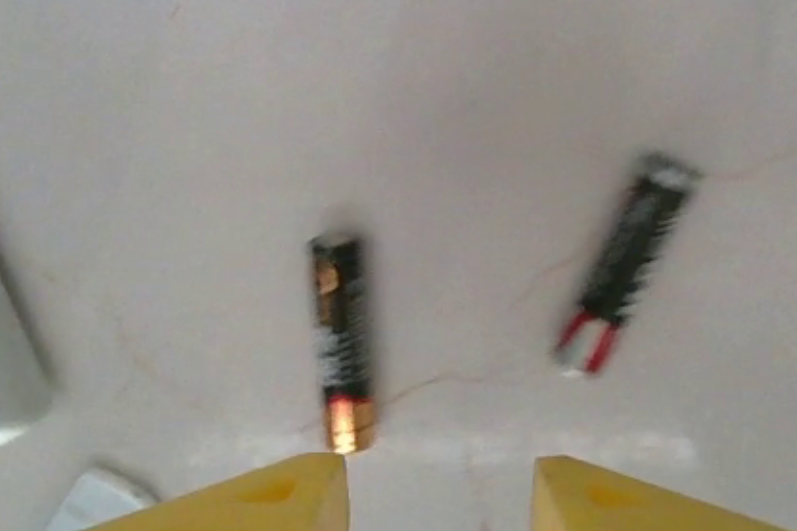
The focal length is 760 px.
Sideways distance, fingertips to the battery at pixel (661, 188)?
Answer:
1.5 in right
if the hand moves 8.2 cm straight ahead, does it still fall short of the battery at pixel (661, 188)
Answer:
nope
